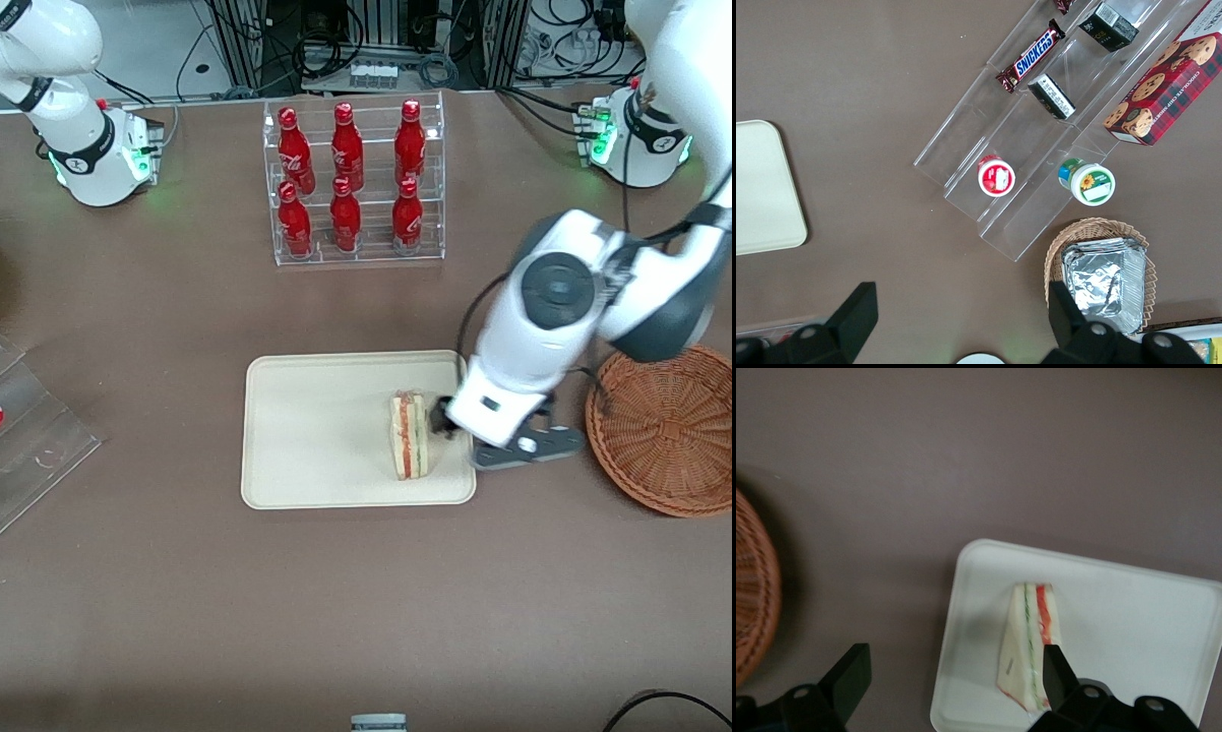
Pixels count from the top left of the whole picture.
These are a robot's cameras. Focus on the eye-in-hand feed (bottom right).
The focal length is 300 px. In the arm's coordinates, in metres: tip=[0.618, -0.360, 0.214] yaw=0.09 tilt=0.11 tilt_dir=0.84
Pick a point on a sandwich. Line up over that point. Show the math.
Sandwich: pixel (1028, 644)
Spot straight below the gripper: (956, 582)
Gap right in the picture ≈ 0.077 m
Gap up in the picture ≈ -0.062 m
Picture right, in the arm's axes = (cos(yaw), sin(yaw)) = (cos(0.09), sin(0.09)) = (0.996, 0.090)
Picture up, in the arm's axes = (-sin(yaw), cos(yaw)) = (-0.090, 0.996)
Move = gap right * picture right + gap up * picture up = 0.077 * (0.996, 0.090) + (-0.062) * (-0.090, 0.996) = (0.082, -0.055) m
New position = tip + move = (0.618, -0.360) + (0.082, -0.055) = (0.700, -0.415) m
Length of the move = sqrt(0.082^2 + (-0.055)^2) = 0.099 m
Already lined up (within 0.02 m)? 0.099 >= 0.02, so no
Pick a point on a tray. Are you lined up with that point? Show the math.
Tray: pixel (1131, 618)
Spot straight below the gripper: (956, 582)
Gap right in the picture ≈ 0.234 m
Gap up in the picture ≈ -0.058 m
Picture right, in the arm's axes = (cos(yaw), sin(yaw)) = (cos(0.09), sin(0.09)) = (0.996, 0.090)
Picture up, in the arm's axes = (-sin(yaw), cos(yaw)) = (-0.090, 0.996)
Move = gap right * picture right + gap up * picture up = 0.234 * (0.996, 0.090) + (-0.058) * (-0.090, 0.996) = (0.238, -0.037) m
New position = tip + move = (0.618, -0.360) + (0.238, -0.037) = (0.856, -0.397) m
Length of the move = sqrt(0.238^2 + (-0.037)^2) = 0.241 m
Lined up (within 0.02 m)? 0.241 >= 0.02, so no
